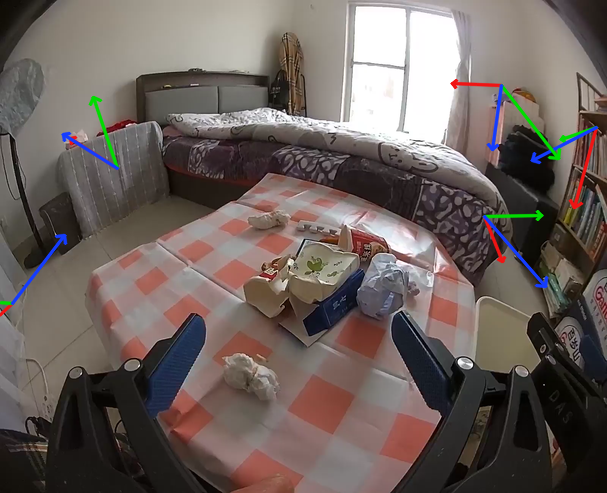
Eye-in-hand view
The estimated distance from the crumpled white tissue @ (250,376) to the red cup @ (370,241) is 0.299 metres.
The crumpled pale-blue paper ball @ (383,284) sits 0.279 metres from the camera.
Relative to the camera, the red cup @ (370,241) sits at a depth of 0.404 metres.
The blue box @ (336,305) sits 0.311 metres from the camera.
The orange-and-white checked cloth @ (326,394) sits 0.228 metres from the camera.
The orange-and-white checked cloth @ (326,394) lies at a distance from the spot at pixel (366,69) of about 3.052 metres.
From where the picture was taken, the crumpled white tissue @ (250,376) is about 0.214 metres away.
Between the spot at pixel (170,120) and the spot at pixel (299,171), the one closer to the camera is the spot at pixel (299,171).
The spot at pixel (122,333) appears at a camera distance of 0.262 metres.
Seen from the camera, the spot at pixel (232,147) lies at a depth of 0.943 metres.
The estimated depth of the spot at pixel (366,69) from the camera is 2.065 metres.
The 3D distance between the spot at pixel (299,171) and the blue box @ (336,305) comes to 0.583 metres.
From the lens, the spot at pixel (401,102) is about 2.069 metres away.
